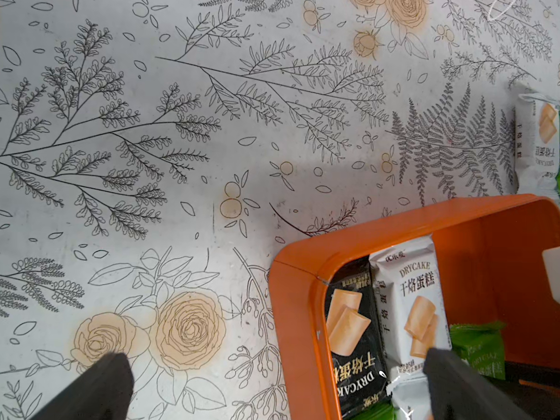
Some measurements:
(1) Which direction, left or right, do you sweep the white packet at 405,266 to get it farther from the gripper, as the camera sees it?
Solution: right
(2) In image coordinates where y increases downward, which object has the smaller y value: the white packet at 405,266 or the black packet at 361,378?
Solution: the white packet
